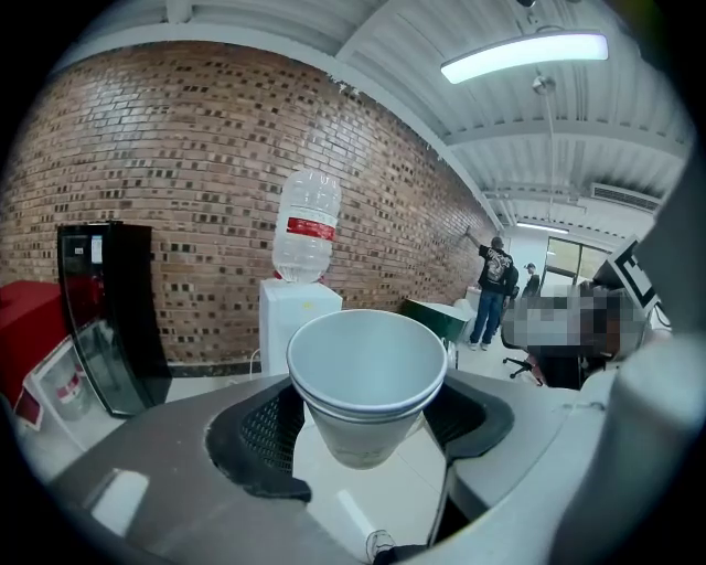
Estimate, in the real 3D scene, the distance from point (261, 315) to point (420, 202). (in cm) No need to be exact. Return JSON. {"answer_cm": 174}
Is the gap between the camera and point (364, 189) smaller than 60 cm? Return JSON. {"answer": false}
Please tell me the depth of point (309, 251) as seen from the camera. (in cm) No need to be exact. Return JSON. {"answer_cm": 58}
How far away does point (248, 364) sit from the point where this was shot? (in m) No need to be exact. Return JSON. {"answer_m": 1.03}
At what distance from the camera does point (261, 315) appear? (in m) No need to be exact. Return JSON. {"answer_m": 0.64}
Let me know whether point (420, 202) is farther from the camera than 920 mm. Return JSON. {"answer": true}
